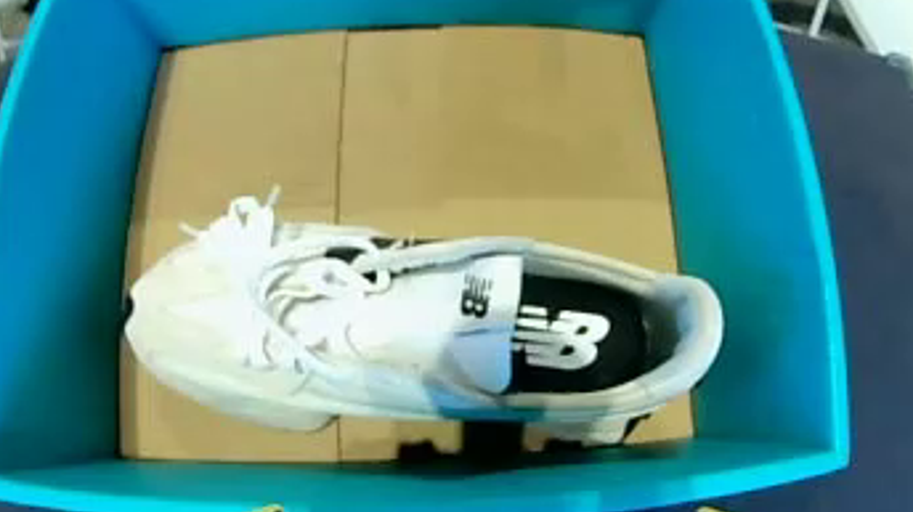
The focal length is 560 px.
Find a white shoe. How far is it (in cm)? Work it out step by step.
Position in the image: (431, 324)
Endpoints: (408, 420), (438, 239)
Size in the image = √((438 - 408)² + (420 - 239)²) = 183 px
Real size ≈ 7.3 cm
Distance = focal length × real size / size in the image = 560 × 7.3 / 183 = 22.3 cm
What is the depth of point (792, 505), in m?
0.326
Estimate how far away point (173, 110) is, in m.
0.319
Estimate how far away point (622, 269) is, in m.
0.240
